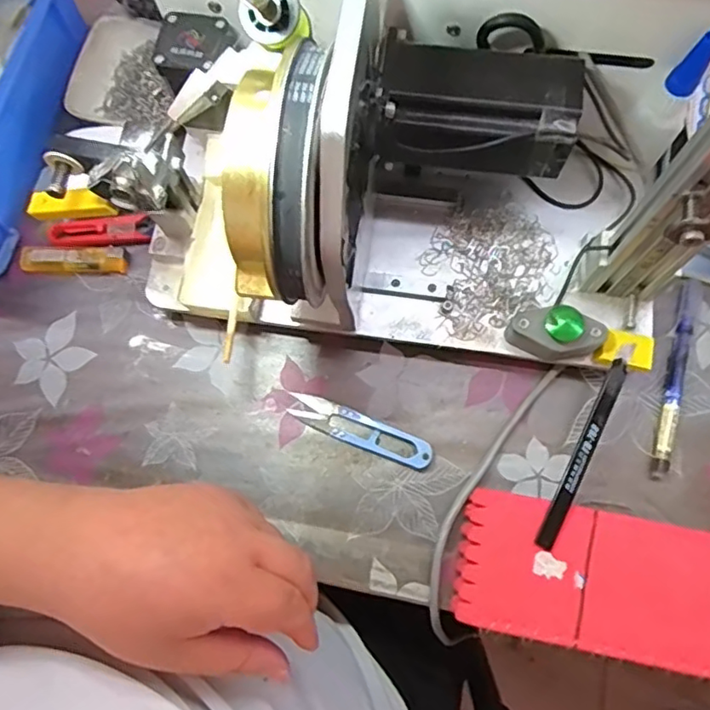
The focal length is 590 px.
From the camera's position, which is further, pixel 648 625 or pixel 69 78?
pixel 69 78

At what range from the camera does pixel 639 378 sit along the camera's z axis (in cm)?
40.3

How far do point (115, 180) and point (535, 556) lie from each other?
31.9cm

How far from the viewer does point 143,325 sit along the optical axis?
43.2 cm

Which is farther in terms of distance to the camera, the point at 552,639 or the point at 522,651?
the point at 522,651

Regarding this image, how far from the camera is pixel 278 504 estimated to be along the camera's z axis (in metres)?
0.396

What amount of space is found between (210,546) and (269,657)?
0.223ft

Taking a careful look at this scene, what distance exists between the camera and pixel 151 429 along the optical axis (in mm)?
414

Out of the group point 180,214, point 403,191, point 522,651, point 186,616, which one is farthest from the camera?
point 522,651

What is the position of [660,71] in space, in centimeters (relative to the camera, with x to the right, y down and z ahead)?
(18.6, -17.3, 35.7)

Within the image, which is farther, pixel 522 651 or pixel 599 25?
pixel 522 651

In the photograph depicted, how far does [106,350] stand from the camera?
43.2 cm

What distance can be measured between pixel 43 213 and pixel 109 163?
0.293 feet

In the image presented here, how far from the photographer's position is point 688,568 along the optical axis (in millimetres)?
351

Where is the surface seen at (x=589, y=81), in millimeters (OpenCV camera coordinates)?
(147, -171, 367)

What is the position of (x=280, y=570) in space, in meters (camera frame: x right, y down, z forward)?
(-0.035, 0.101, 0.277)

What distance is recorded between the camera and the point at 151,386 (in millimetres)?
423

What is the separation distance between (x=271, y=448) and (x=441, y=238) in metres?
0.188

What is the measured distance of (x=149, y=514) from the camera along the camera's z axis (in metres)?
0.271

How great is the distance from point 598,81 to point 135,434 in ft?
1.267

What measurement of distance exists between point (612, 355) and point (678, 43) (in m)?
0.187

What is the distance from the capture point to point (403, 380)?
413mm

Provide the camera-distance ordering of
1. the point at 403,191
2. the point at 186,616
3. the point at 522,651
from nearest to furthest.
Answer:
the point at 186,616 < the point at 403,191 < the point at 522,651
